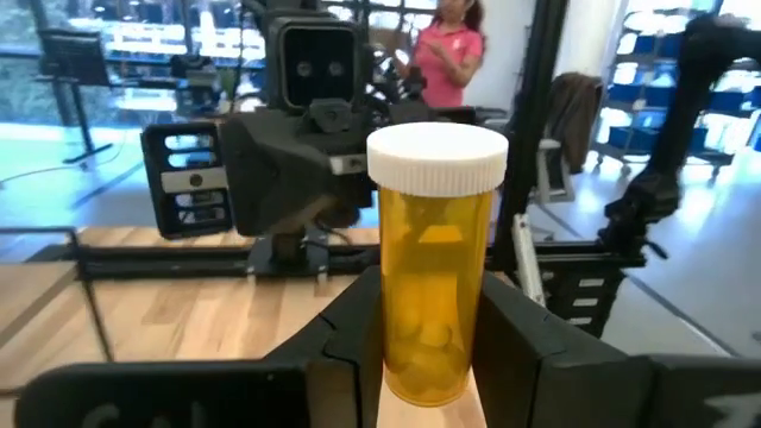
Right now, the white cap at x=436, y=159 is 5.2 cm from the gripper tips.
